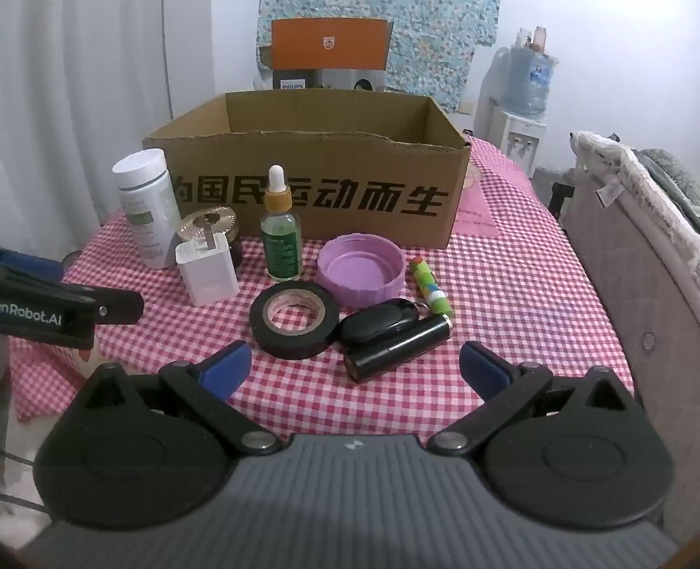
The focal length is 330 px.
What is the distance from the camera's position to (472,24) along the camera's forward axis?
1274mm

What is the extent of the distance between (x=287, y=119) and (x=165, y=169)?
225mm

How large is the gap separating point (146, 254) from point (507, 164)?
0.526 metres

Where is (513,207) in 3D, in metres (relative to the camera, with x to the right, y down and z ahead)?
(0.194, -0.079, 0.363)

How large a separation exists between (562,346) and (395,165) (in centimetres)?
19.2

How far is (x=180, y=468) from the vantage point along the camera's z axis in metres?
0.043

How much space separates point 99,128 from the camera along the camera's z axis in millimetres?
861

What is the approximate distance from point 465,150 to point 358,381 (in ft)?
0.591

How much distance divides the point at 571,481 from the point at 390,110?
0.435 metres

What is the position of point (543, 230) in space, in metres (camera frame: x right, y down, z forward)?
(0.220, -0.047, 0.336)

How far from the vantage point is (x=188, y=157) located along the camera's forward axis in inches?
9.51

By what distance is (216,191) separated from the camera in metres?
0.263

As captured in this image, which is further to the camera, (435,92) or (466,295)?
(435,92)

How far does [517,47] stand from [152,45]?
1.753m

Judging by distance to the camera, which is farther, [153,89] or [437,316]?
[153,89]

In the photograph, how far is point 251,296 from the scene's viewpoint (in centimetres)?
24.6

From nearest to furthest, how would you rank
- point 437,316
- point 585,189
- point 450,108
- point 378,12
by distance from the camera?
point 437,316 < point 585,189 < point 378,12 < point 450,108

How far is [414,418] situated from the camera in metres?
0.171

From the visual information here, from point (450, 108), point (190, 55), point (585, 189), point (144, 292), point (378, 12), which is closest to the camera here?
point (144, 292)

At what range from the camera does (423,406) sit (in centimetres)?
17.7

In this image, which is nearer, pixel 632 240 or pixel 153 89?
pixel 632 240

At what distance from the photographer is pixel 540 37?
43.36 inches

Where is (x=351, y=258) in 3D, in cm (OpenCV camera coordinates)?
(-0.3, -1.1, 27.6)
